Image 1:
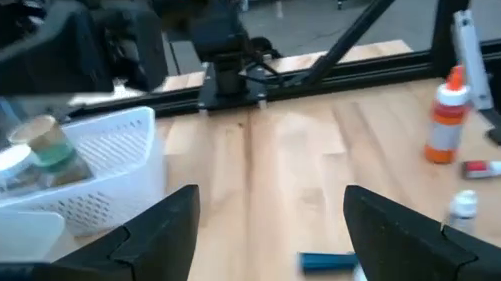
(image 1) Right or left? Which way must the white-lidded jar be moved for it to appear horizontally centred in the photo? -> right
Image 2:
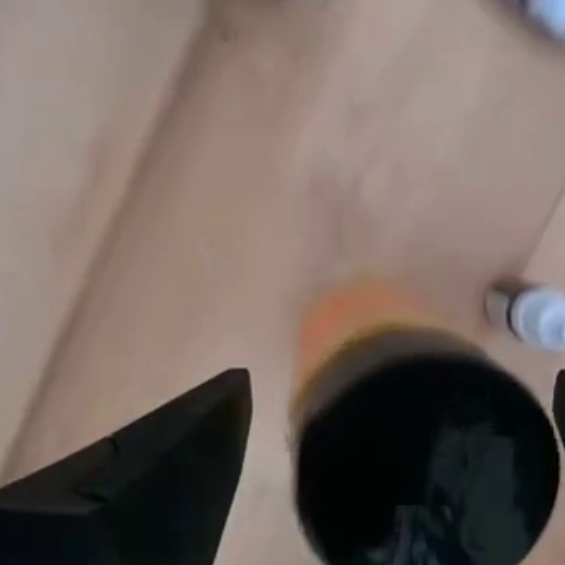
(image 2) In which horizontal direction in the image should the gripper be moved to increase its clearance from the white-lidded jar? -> left
